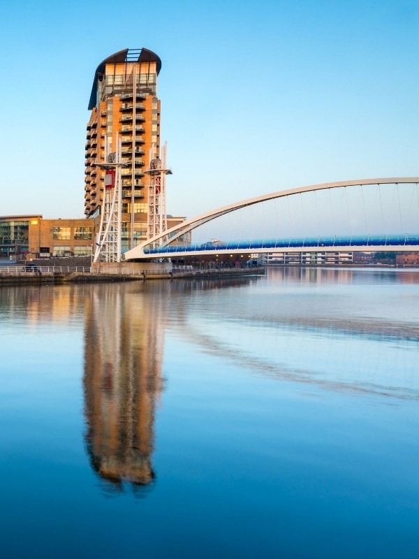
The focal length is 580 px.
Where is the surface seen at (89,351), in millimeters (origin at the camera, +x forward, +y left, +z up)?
(20062, 4141, -2499)

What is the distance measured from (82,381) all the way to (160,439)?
534 cm

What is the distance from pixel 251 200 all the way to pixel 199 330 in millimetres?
49569

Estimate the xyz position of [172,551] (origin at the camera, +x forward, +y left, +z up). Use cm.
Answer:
(668, 42, -313)

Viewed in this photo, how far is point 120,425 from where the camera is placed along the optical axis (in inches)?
435

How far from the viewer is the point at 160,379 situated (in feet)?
51.5

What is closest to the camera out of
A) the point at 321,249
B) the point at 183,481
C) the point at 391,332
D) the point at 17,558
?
the point at 17,558

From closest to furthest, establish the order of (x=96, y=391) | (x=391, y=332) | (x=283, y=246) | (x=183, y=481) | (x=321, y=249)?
(x=183, y=481) → (x=96, y=391) → (x=391, y=332) → (x=321, y=249) → (x=283, y=246)

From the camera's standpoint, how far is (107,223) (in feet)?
256

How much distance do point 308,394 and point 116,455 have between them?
6.48m

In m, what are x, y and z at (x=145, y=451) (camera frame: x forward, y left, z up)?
(9.70, 1.07, -2.88)

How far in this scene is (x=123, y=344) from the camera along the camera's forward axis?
22.1m

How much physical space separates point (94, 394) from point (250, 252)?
6087 centimetres

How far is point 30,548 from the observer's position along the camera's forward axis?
6.68m

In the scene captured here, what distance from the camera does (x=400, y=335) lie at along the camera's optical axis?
1089 inches

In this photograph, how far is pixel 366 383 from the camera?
16.2 m

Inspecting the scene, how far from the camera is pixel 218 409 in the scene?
41.9 feet

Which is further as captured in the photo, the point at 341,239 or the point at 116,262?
the point at 116,262

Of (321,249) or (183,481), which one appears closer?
(183,481)

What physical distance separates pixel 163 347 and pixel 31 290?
35117mm

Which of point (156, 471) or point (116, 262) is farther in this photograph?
point (116, 262)

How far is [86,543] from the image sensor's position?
6832mm

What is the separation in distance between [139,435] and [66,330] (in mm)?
16498
